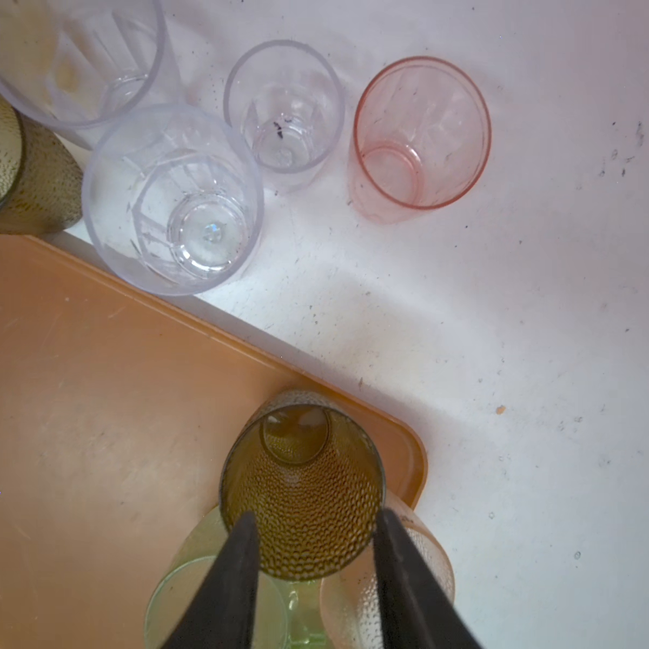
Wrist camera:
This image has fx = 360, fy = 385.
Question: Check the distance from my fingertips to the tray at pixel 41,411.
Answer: Estimated at 0.243 meters.

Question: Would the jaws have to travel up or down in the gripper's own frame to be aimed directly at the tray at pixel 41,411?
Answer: Move down.

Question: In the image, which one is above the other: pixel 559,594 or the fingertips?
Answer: The fingertips appear above pixel 559,594 in the image.

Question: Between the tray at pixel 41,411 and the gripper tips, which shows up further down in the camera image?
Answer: The gripper tips are further down in the camera image.

